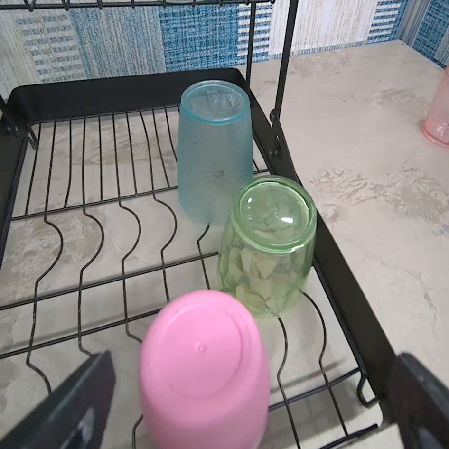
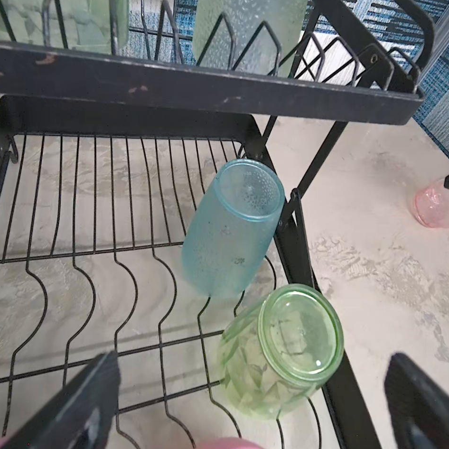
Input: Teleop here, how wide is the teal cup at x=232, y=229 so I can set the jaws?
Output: Around 6.7cm
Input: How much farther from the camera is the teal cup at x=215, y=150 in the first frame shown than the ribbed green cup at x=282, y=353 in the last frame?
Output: 5.5cm
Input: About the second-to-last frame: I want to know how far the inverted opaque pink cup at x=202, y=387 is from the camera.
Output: Around 14.2cm
